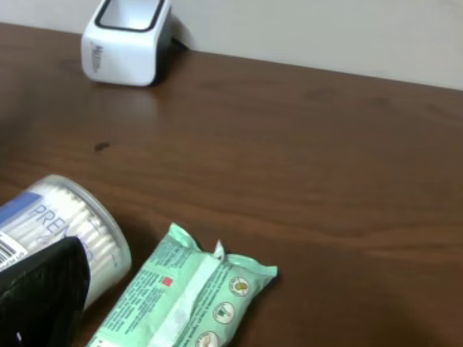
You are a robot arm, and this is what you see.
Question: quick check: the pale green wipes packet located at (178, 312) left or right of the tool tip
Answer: Left.

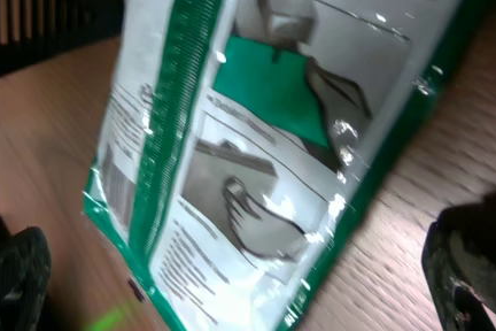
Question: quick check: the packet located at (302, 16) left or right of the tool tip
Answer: Right.

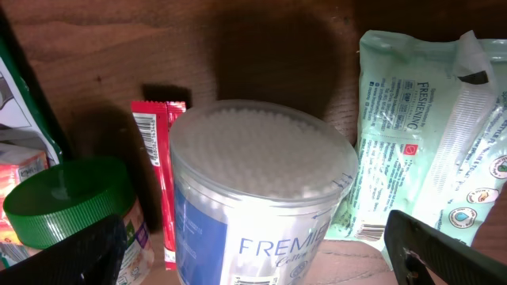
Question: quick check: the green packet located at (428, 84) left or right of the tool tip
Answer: Right.

